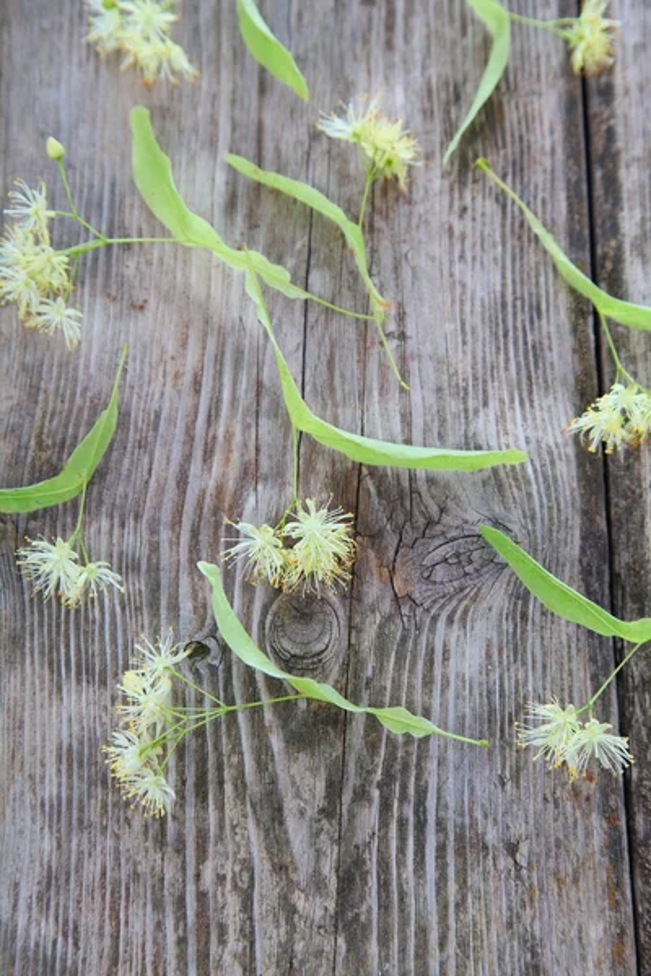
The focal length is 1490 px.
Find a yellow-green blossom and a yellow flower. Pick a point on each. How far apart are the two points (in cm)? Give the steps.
Yellow-green blossom: at (573, 739), depth: about 34.8 cm
Yellow flower: at (376, 140), depth: about 39.2 cm
Offset across the image: about 15.6 cm
Depth offset = 39.2 - 34.8 = 4.4 cm
Straight-line distance = sqrt(offset across the image^2 + depth offset^2) = sqrt(15.6^2 + 4.4^2) = 16.2 cm
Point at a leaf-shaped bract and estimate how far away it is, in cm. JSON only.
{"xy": [308, 687], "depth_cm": 35.1}
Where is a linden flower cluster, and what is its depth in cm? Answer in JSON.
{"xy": [145, 726], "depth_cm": 35.2}
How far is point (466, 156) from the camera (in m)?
0.410
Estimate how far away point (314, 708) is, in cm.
36.2
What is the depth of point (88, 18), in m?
0.417
